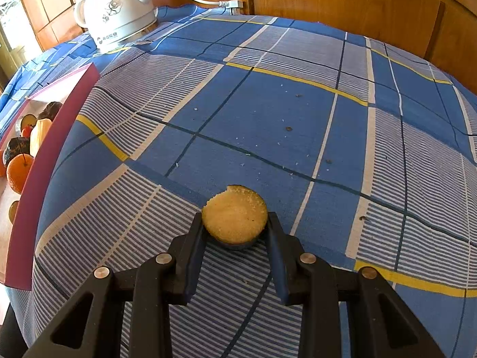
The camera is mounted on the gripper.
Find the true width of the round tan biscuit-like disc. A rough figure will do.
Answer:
Width-wise, the round tan biscuit-like disc comes in at 3 cm.
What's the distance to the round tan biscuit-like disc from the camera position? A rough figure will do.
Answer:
Seen from the camera, the round tan biscuit-like disc lies at a depth of 11 cm.
